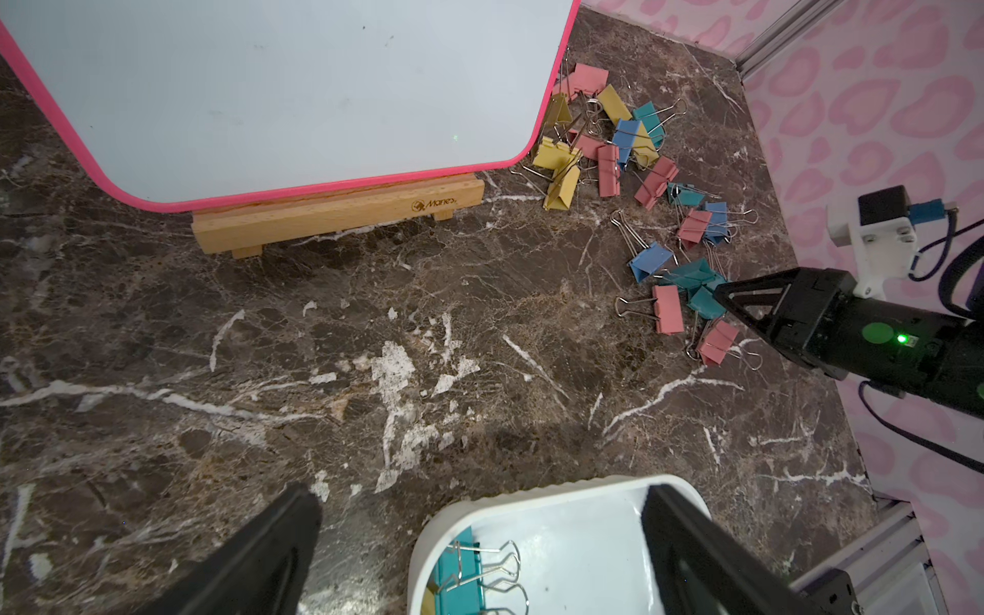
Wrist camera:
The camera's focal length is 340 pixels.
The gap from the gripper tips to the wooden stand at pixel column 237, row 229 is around 201 millimetres.
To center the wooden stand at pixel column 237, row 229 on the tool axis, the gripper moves 143 millimetres to the left and 34 millimetres up.
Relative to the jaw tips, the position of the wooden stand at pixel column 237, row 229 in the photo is higher.
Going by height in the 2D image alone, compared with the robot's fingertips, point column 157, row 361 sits higher.
